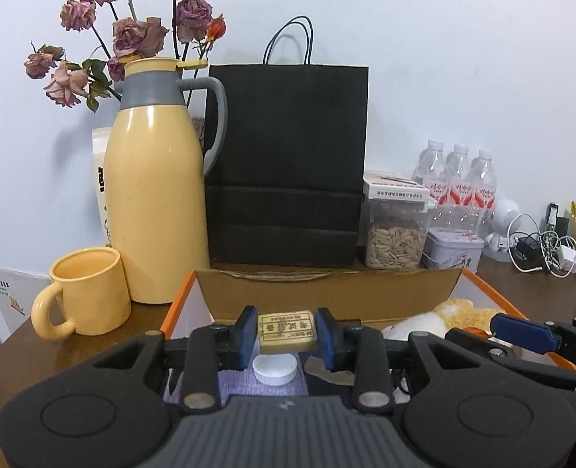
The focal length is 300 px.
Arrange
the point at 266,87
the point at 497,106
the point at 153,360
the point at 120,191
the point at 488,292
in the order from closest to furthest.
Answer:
the point at 153,360, the point at 488,292, the point at 120,191, the point at 266,87, the point at 497,106

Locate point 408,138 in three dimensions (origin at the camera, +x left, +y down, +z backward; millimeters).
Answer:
(-238, -190, -538)

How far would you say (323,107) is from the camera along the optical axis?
0.421 meters

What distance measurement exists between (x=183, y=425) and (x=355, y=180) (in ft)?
1.429

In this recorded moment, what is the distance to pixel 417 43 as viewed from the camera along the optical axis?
46.9 centimetres

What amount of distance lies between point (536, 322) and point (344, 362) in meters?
0.423

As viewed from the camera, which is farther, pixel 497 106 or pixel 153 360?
pixel 497 106

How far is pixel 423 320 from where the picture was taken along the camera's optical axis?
0.860 ft

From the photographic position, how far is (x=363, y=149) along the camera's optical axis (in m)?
0.432

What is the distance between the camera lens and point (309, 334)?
0.442ft

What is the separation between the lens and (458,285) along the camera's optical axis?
0.329m

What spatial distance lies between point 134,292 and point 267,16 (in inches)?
21.08

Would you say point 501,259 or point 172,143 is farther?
point 501,259

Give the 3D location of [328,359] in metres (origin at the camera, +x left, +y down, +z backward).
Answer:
(-0.015, 0.045, -0.100)

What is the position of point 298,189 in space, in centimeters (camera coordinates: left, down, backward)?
(-1.6, -6.9, -46.5)

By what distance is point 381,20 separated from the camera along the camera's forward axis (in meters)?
0.458

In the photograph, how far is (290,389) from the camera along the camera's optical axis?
0.173m

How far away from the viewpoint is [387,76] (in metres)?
0.499

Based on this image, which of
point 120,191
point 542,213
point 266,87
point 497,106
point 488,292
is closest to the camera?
point 488,292

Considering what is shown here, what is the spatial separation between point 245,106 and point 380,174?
262mm

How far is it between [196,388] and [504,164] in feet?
2.400

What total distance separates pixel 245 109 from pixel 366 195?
22.8 cm

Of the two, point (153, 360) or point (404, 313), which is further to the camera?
point (404, 313)
